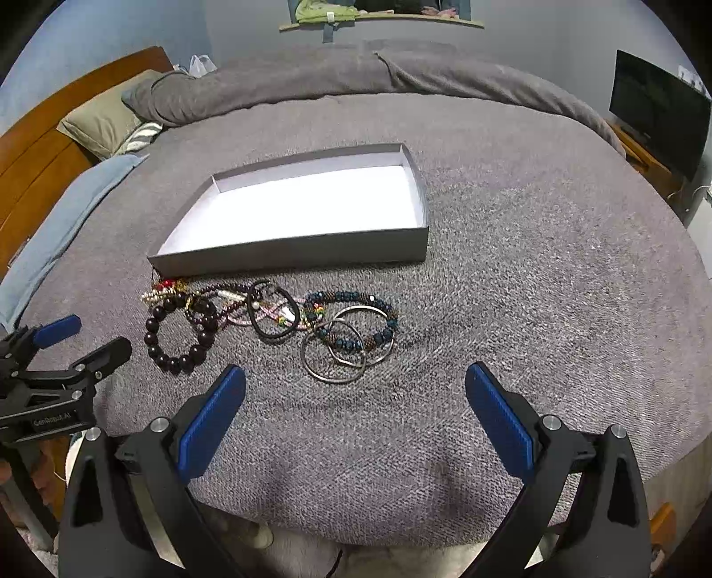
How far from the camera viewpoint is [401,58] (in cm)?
57.8

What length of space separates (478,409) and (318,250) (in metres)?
0.17

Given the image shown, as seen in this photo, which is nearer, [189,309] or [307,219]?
[189,309]

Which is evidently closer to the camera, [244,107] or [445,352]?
[445,352]

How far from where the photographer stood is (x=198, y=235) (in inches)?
12.37

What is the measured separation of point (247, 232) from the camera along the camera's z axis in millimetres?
298

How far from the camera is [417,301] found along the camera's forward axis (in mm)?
205

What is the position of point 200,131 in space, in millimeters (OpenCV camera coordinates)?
(-486, -511, 661)

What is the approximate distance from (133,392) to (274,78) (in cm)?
92.7

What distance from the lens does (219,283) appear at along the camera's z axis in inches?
9.72

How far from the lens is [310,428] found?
0.17m

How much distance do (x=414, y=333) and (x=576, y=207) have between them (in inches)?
11.59

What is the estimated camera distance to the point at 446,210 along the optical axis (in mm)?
269

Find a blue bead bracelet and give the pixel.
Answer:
[356,325]

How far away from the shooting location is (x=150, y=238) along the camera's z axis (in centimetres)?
33.7

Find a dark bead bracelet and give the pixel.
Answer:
(178, 338)

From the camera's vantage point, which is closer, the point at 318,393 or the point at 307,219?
the point at 318,393

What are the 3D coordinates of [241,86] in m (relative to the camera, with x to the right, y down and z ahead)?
(-0.383, -0.704, 0.686)

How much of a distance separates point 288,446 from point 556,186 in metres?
0.44
